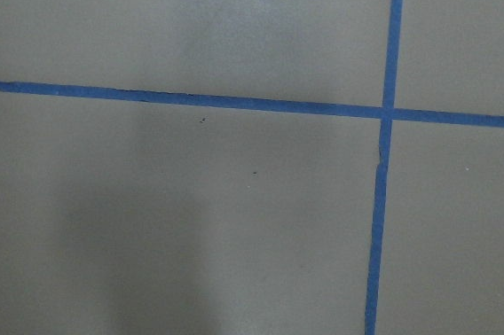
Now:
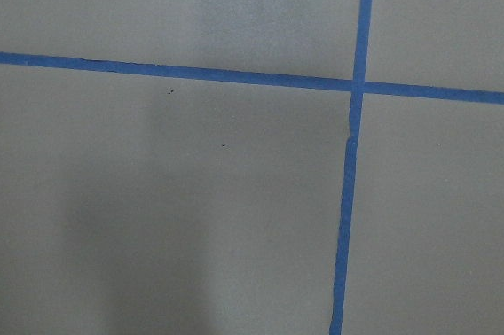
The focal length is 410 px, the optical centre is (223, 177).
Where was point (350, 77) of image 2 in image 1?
[379, 104]
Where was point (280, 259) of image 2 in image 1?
[313, 285]
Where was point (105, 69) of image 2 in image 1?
[136, 99]
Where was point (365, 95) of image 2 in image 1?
[394, 122]
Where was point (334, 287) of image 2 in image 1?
[366, 312]
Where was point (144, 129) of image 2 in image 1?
[175, 158]
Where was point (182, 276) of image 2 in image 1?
[215, 304]
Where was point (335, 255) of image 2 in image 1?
[367, 280]
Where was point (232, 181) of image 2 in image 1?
[264, 208]
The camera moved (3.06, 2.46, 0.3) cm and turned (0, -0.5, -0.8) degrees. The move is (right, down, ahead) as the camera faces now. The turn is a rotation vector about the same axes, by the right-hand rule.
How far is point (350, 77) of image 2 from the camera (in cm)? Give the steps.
Match in image 1: (379, 104)
Lens distortion: small
Corrected for the turn = (379, 104) rotated by (0, 0.5, 0.8) degrees = (384, 106)
Shift in x = 384 - 350 = 34 px
Pixels from centre = 384 - 223 = 161 px
Depth = (focal length · move right - pixels from centre · move ahead) / shift = (410 · 3.06 - 161 · 0.3) / 34 = (1254.6 - 48.3) / 34 = 1206.3 / 34 = 35.5 cm
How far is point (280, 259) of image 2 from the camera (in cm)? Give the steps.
Match in image 1: (313, 285)
Lens distortion: small
Corrected for the turn = (313, 285) rotated by (0, 0.5, 0.8) degrees = (315, 286)
Shift in x = 315 - 280 = 35 px
Pixels from centre = 315 - 223 = 92 px
Depth = (focal length · move right - pixels from centre · move ahead) / shift = (410 · 3.06 - 92 · 0.3) / 35 = (1254.6 - 27.6) / 35 = 1227 / 35 = 35.1 cm
